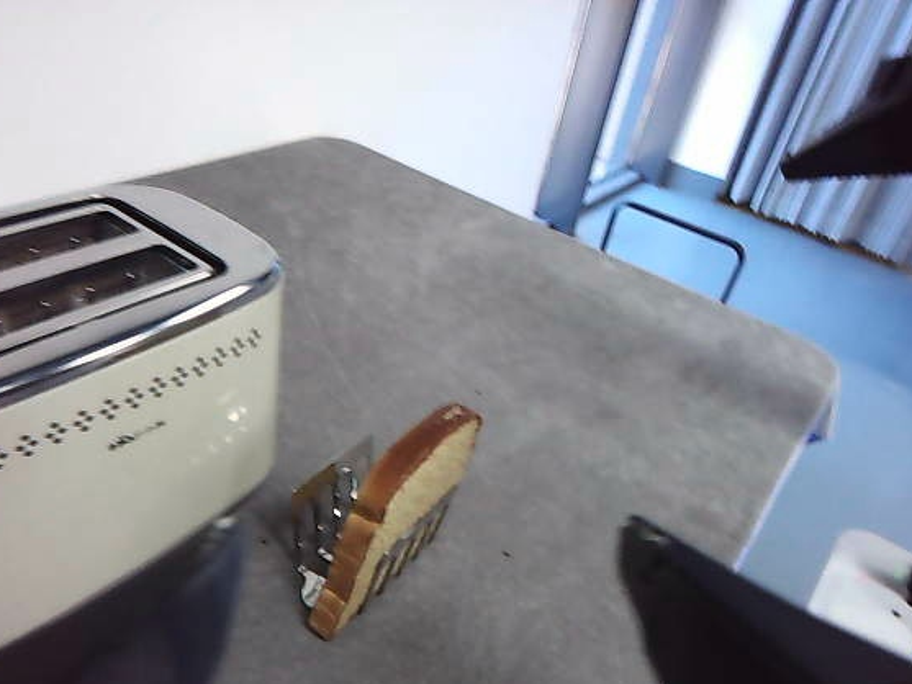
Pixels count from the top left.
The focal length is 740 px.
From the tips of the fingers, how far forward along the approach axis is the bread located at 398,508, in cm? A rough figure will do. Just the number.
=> 25
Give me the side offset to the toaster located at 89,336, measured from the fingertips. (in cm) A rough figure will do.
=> left by 16
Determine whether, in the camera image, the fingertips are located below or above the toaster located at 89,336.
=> below
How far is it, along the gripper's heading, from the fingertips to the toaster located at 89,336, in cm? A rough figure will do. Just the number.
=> 23
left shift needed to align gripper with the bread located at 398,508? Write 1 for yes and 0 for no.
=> 1
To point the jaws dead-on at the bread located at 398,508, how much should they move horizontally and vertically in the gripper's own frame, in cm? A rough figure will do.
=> left by 2, down by 13
